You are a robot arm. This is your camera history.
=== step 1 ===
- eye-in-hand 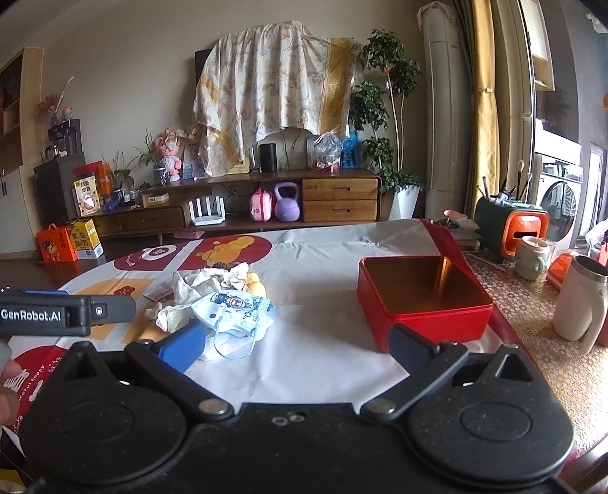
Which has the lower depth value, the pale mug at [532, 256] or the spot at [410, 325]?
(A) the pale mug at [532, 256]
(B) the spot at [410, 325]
B
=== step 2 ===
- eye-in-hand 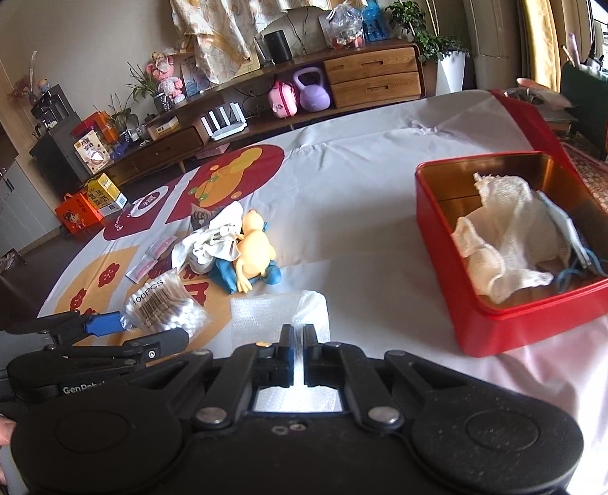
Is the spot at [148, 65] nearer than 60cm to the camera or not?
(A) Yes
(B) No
B
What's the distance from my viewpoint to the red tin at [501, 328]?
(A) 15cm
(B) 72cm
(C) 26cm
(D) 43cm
A
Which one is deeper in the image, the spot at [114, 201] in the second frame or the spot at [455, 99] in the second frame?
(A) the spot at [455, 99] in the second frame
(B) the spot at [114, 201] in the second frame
B
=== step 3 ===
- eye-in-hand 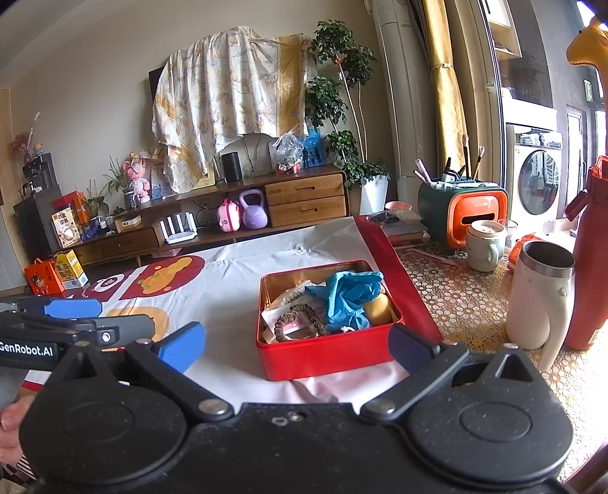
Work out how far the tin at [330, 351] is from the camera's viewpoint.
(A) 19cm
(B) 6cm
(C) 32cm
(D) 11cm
C
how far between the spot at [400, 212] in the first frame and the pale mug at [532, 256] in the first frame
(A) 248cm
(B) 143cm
B
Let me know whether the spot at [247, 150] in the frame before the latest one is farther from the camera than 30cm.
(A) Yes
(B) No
A
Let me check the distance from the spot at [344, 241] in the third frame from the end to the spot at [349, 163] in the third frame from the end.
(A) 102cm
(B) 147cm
B
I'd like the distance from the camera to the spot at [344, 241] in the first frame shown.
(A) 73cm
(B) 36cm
A
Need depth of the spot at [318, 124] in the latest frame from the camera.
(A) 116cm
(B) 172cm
B
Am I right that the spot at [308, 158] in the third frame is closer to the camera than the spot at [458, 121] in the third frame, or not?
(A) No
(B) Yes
A
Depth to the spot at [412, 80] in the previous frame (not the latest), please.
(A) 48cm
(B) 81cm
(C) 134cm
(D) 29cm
C
